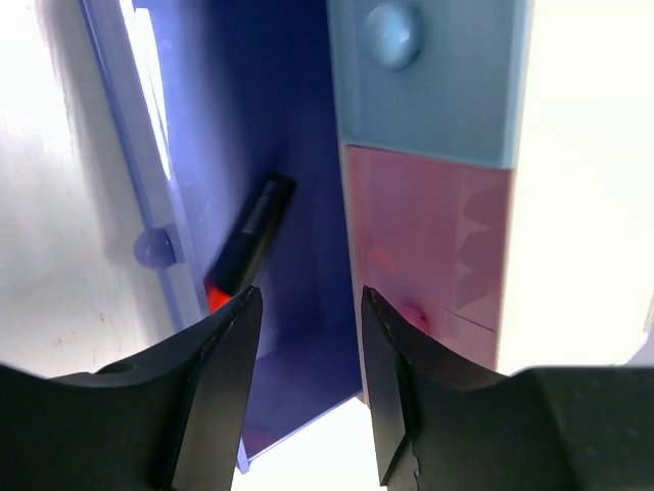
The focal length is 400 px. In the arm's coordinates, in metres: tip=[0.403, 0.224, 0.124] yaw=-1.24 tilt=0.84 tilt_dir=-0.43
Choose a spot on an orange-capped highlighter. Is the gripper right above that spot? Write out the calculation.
Orange-capped highlighter: at (248, 243)
Going straight down, the gripper lands at: (204, 234)
Offset right in the image ≈ 0.021 m
Offset up in the image ≈ -0.006 m
Image right, in the arm's axes = (cos(yaw), sin(yaw)) = (cos(-1.24), sin(-1.24)) = (0.325, -0.946)
Image up, in the arm's axes = (-sin(yaw), cos(yaw)) = (0.946, 0.325)
Move = offset right × image right + offset up × image up = 0.021 × (0.325, -0.946) + (-0.006) × (0.946, 0.325) = (0.001, -0.022) m
Goal = tip + move = (0.403, 0.224) + (0.001, -0.022) = (0.404, 0.202) m
Length of the move = √(0.001² + (-0.022)²) = 0.022 m
Lined up (within 0.02 m)? 0.022 ≥ 0.02, so no
